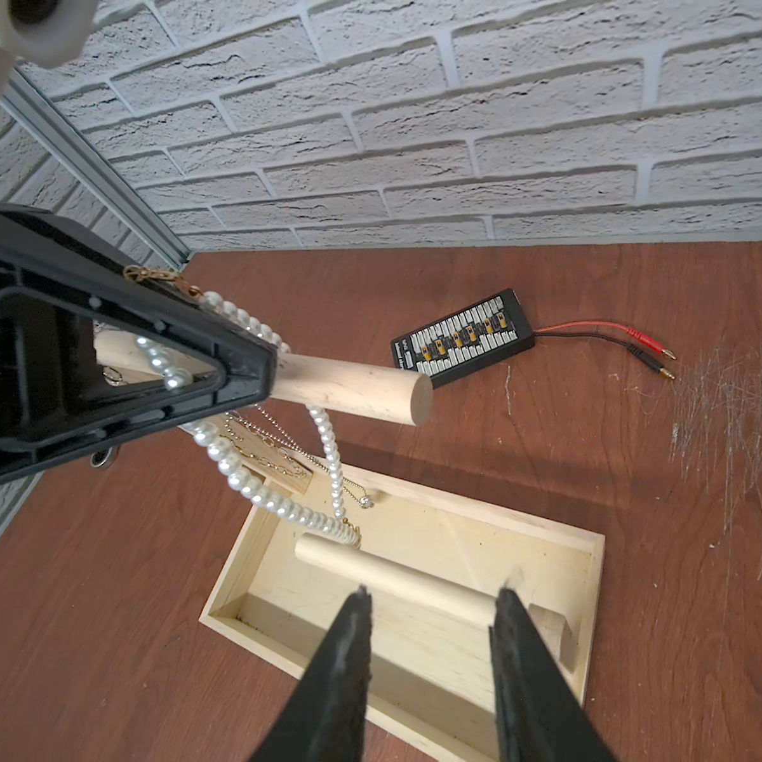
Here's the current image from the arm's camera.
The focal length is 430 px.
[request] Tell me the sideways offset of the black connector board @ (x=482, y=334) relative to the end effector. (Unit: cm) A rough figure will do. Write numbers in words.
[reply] Right five centimetres
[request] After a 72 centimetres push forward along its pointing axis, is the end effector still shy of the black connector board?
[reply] No
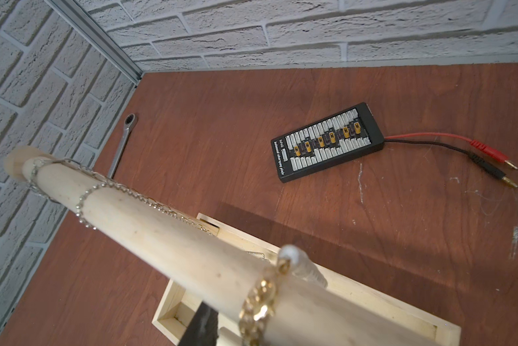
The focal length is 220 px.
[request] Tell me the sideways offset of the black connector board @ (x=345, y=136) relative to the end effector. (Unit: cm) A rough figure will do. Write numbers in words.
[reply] Right thirteen centimetres
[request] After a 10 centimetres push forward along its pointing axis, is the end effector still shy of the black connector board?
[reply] Yes
